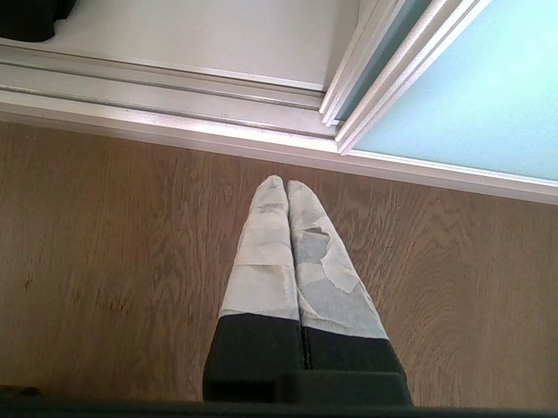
Find the depth of the floor near 49,243.
=> 0.541 m
Measure how far the door near 503,87 and the floor near 49,243 are from each other.
=> 0.594 m
Of pixel 74,31 and the door near 503,87, which is a longer way from the camera?
=> pixel 74,31
What's the distance to pixel 333,154 from the camera position?
=> 0.540 m
For this image, determine the depth of pixel 43,49.
=> 0.505 m
is pixel 360,121 behind pixel 124,260 depth-wise
True or false?
=> false
